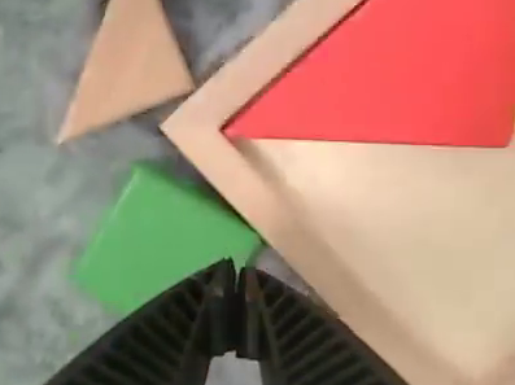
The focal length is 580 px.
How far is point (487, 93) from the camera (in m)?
0.138
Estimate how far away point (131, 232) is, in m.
0.140
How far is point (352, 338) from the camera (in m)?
0.102
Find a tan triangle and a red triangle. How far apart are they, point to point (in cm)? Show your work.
Tan triangle: at (134, 70), depth ≈ 13.3 cm
Red triangle: at (419, 66), depth ≈ 13.6 cm
Offset across the image ≈ 6.5 cm
Depth offset = 13.6 - 13.3 = 0.3 cm
Straight-line distance = √(offset across the image² + depth offset²) = √(6.5² + 0.3²) = 6.5 cm
